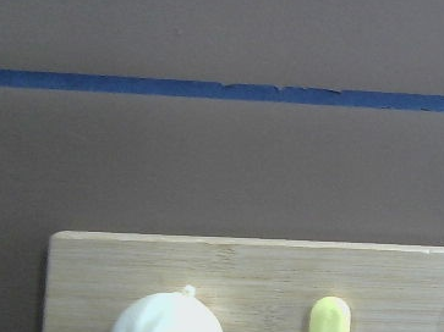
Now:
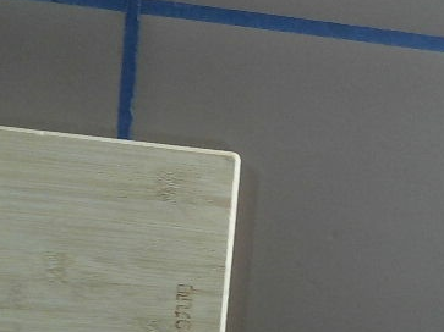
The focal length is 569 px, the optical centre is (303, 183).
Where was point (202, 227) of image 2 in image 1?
out of view
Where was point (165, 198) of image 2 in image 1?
out of view
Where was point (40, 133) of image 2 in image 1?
[424, 251]
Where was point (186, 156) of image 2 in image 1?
out of view
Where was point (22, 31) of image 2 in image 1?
[391, 142]
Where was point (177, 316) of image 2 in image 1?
out of view
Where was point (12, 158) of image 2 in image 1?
[396, 279]
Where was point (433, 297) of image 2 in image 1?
out of view
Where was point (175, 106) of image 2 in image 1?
out of view
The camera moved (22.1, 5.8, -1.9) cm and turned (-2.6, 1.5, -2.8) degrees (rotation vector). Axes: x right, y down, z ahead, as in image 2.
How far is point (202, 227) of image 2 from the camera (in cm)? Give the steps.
Match in image 1: out of view, so can't triangulate
Depth by eye ≈ 36.2 cm
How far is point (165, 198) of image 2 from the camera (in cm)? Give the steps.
Match in image 1: out of view, so can't triangulate
Depth by eye ≈ 35.9 cm
